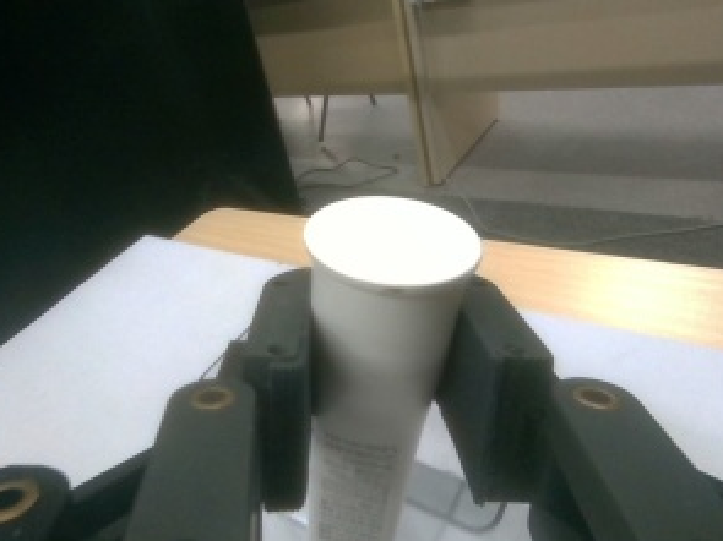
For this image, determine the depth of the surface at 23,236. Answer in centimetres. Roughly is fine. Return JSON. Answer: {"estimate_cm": 84}
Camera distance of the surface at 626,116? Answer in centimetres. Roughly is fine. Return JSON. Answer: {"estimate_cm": 202}
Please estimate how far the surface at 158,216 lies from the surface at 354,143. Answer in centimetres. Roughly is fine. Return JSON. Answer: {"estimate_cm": 136}
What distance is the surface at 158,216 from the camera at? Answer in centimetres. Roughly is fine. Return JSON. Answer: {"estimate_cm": 109}
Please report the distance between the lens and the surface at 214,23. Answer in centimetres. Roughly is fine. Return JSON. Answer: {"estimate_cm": 117}
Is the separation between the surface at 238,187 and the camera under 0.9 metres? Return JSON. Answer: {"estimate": false}
